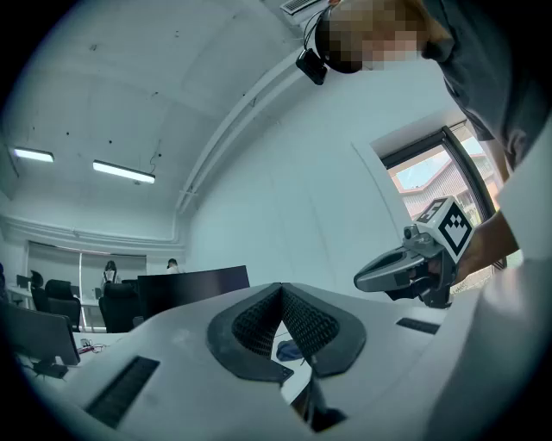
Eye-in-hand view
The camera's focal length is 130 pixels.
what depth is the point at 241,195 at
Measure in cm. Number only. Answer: 161.3
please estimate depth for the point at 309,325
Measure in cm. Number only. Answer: 7.0
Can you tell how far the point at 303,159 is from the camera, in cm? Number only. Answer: 109.3
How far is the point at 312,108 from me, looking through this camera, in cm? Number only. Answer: 110.1
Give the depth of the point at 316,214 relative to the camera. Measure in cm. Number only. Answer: 94.5
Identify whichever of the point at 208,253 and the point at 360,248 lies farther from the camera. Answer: point at 208,253
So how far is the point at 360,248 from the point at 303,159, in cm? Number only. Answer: 86.1
